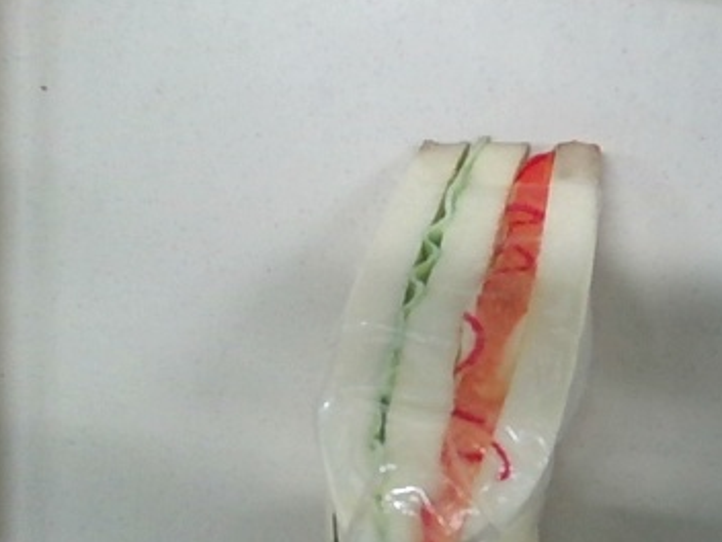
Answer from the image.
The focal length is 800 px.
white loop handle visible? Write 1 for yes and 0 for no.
0
